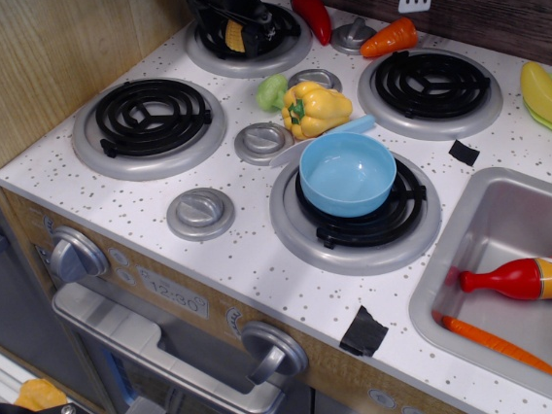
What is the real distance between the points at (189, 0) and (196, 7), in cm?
1.0
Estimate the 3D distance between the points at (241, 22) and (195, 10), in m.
0.048
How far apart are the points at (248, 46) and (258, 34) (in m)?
0.022
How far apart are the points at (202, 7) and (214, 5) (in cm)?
3.1
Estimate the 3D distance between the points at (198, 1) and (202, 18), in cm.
2.1
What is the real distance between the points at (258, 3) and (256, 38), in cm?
3.2
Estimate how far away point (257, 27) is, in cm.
54.3
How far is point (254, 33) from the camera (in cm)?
54.3
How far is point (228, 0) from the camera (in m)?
0.523
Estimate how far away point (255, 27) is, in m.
0.544
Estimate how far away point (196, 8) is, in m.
0.560
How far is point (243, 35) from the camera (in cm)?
55.3
